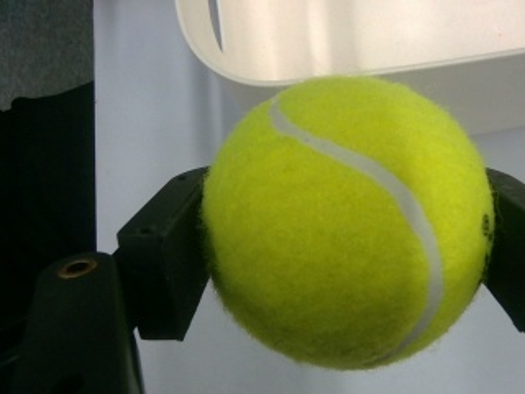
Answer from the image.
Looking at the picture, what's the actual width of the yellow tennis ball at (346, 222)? 0.065 m.
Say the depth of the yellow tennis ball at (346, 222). 0.068 m.
